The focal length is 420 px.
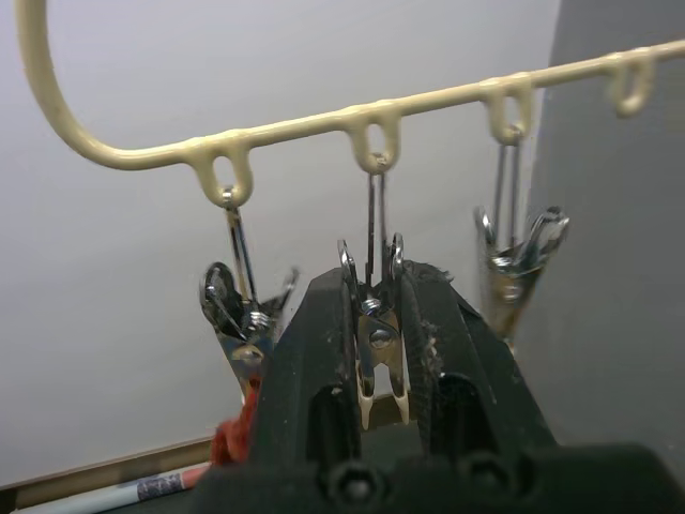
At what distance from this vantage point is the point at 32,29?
3.01 inches

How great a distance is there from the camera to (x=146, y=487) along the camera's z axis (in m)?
0.905

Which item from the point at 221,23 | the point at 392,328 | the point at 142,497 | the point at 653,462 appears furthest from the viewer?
the point at 142,497

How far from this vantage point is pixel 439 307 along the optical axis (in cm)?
8.0

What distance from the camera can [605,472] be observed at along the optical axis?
0.045 m

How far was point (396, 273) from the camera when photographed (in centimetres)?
10.0

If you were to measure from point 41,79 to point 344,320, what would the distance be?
0.074 metres

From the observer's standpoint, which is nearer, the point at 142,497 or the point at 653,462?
the point at 653,462

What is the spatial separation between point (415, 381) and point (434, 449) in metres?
0.011

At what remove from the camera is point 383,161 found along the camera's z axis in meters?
0.127

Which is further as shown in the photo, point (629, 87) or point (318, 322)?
point (629, 87)

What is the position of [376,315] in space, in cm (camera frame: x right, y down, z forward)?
(0.7, 1.6, 10.6)

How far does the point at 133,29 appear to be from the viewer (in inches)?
24.77

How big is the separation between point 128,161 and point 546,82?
12.5 centimetres

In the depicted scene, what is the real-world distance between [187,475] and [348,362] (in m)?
1.051

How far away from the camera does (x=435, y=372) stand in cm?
6.6

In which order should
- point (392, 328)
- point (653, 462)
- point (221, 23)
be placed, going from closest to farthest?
point (653, 462), point (392, 328), point (221, 23)

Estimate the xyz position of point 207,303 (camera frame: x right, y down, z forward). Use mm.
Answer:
(-41, 15, 121)

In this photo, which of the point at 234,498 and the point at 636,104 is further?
the point at 636,104

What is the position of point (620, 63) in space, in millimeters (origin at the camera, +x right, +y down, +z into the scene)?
(87, -61, 136)

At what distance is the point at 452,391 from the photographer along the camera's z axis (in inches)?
2.58
